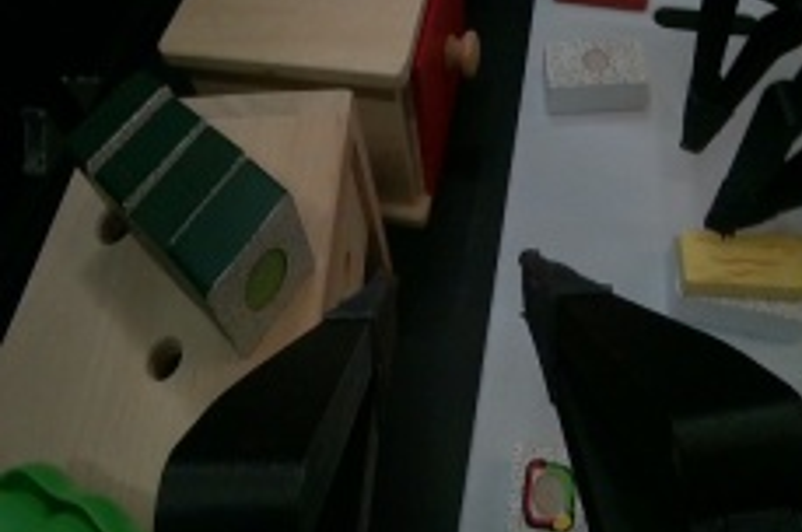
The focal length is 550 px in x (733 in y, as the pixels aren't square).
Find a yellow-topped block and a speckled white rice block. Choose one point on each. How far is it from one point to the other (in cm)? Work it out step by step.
Yellow-topped block: at (747, 267), depth ≈ 29.0 cm
Speckled white rice block: at (604, 71), depth ≈ 37.9 cm
Gap in the image plane ≈ 10.7 cm
Depth gap = 37.9 - 29.0 = 8.9 cm
Straight-line distance = sqrt(gap in the image plane^2 + depth gap^2) = sqrt(10.7^2 + 8.9^2) = 13.9 cm
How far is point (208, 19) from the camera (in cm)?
30.9
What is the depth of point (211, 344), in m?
0.193
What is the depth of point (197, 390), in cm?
18.7
